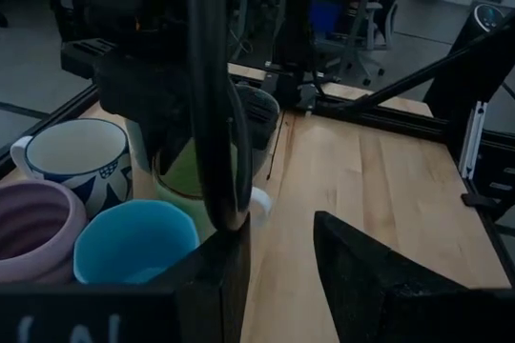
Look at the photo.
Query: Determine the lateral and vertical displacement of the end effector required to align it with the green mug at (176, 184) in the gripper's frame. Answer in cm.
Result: You'd move 8.6 cm to the left and 5.1 cm down.
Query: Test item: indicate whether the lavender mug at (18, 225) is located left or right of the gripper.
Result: Easy: left.
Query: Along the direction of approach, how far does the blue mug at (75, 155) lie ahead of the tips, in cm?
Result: About 16.2 cm, forward only.
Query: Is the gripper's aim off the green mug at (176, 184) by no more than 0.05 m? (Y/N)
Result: N
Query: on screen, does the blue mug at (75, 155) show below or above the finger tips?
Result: In the image, the blue mug at (75, 155) is above the finger tips.
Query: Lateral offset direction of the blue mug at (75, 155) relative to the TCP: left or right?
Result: That's left.
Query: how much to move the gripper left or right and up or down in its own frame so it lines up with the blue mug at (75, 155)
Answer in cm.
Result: The alignment correction needed for the blue mug at (75, 155) in the gripper's own frame is 17.2 cm to the left and 2.1 cm down.
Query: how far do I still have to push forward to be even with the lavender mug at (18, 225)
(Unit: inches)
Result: The lavender mug at (18, 225) is 4.9 in ahead.
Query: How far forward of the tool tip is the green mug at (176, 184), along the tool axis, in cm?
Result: Approximately 16.8 cm.
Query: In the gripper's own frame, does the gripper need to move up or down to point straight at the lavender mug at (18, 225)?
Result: Shift down.
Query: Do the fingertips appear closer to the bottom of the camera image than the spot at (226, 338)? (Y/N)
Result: N.
